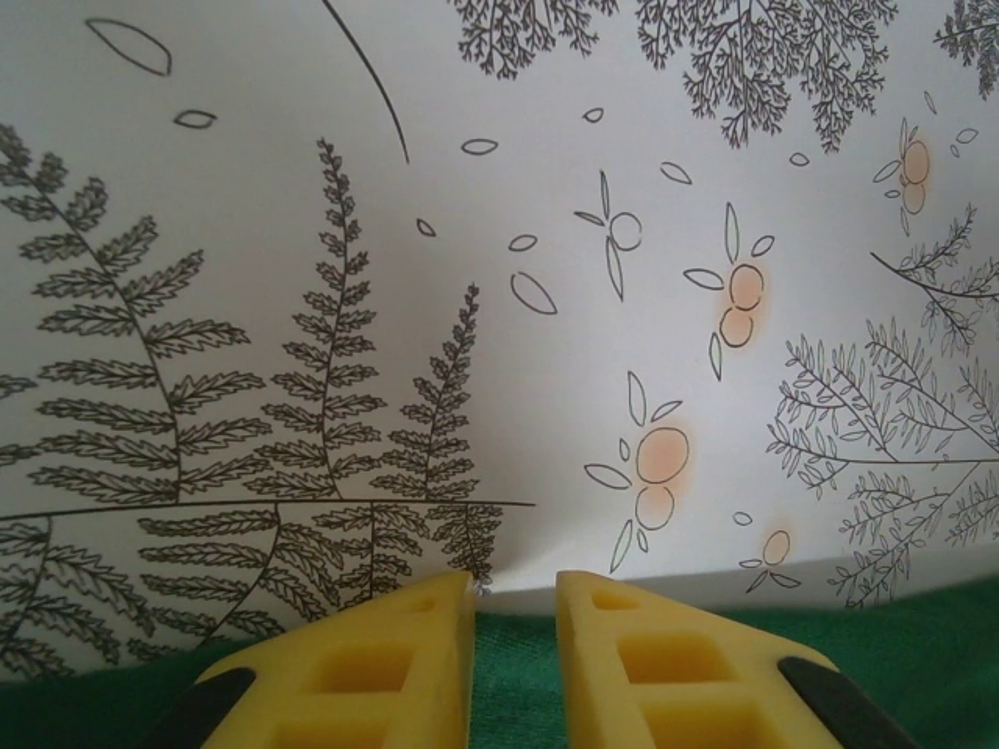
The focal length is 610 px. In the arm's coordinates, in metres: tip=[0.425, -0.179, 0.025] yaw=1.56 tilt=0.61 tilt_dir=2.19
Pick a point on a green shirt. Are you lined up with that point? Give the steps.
Green shirt: pixel (515, 687)
Going straight down, the gripper lands at: (495, 581)
Offset right in the image ≈ 0.002 m
Offset up in the image ≈ -0.017 m
Image right, in the arm's axes = (cos(yaw), sin(yaw)) = (cos(1.56), sin(1.56)) = (0.011, 1.000)
Image up, in the arm's axes = (-sin(yaw), cos(yaw)) = (-1.000, 0.011)
Move = offset right × image right + offset up × image up = 0.002 × (0.011, 1.000) + (-0.017) × (-1.000, 0.011) = (0.017, 0.002) m
Goal = tip + move = (0.425, -0.179) + (0.017, 0.002) = (0.442, -0.177) m
Length of the move = √(0.017² + 0.002²) = 0.017 m
Lined up (within 0.02 m)? 0.017 < 0.02, so yes
